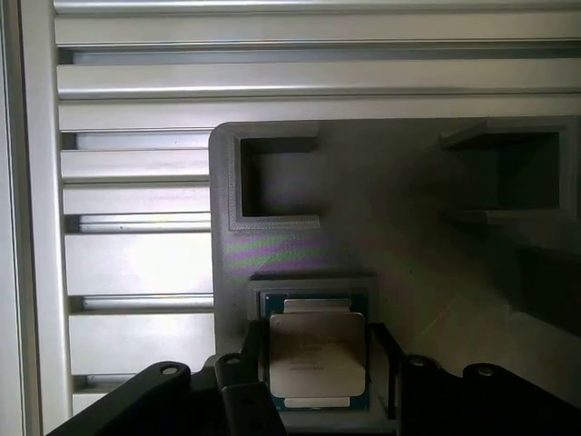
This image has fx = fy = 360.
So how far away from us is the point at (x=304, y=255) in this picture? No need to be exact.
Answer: Around 16 cm
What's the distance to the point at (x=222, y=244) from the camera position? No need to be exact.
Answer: Around 16 cm
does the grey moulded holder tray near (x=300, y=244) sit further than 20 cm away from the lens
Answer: No
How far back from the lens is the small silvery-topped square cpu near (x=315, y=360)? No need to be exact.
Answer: Around 15 cm
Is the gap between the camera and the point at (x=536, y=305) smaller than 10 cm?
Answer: No
